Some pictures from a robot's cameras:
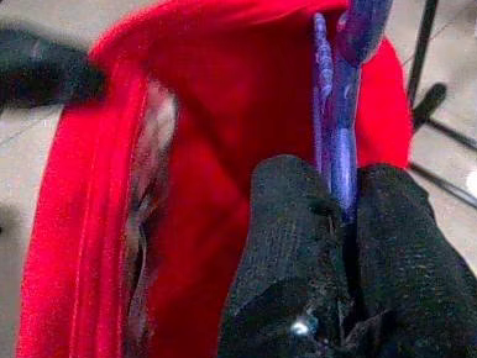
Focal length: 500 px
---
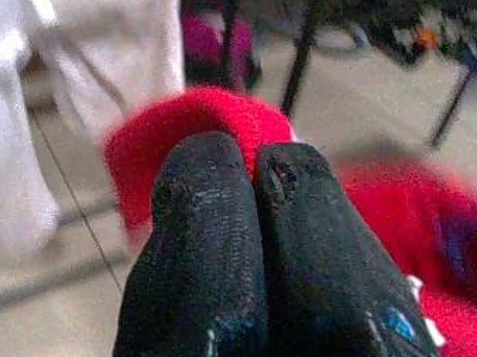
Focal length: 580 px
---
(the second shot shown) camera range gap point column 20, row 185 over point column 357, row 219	70.9 cm
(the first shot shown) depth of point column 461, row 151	100.9 cm
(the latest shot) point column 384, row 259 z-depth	6.8 cm
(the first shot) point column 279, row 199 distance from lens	7.6 cm
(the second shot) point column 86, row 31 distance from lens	74.7 cm
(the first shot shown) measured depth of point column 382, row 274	6.5 cm
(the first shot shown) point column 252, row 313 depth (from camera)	6.2 cm
